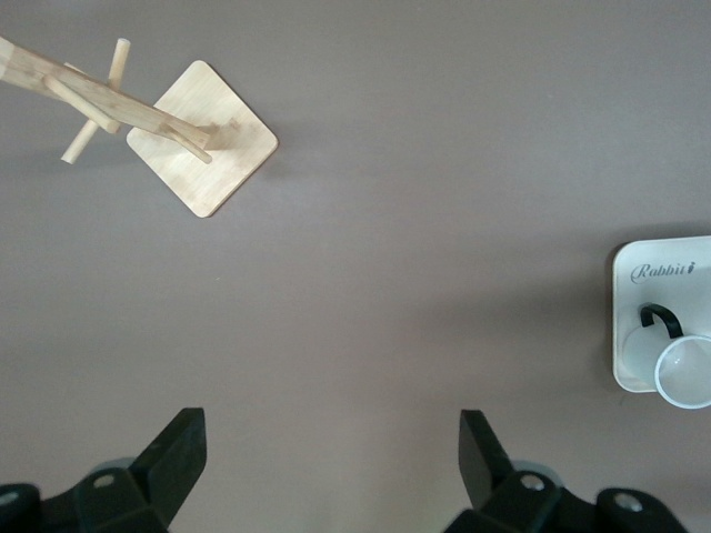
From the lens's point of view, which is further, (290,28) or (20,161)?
(20,161)

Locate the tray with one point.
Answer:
(657,288)

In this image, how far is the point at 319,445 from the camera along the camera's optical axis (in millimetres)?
667

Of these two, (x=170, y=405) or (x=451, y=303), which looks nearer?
(x=451, y=303)

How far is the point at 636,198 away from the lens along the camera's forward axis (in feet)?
1.952

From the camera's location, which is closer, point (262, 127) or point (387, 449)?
point (262, 127)

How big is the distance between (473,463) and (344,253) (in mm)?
506

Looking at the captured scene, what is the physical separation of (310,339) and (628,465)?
1.698ft

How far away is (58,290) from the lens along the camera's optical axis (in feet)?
2.145

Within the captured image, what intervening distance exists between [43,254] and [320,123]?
46.4 cm

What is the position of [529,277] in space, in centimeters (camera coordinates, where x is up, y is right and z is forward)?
(-0.8, 24.4, 61.7)

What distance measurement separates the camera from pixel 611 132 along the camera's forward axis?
0.585 meters

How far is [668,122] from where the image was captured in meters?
0.580

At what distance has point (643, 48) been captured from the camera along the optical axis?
0.568 metres

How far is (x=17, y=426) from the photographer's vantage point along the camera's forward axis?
0.687m

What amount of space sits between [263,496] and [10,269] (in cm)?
52.8

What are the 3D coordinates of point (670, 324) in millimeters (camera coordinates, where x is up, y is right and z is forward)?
(-68, 395, 541)

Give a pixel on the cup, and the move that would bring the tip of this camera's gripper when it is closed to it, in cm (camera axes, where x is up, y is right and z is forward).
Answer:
[687,373], offset (-8.0, 46.5, 42.7)

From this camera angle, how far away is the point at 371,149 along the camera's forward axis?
0.604 metres
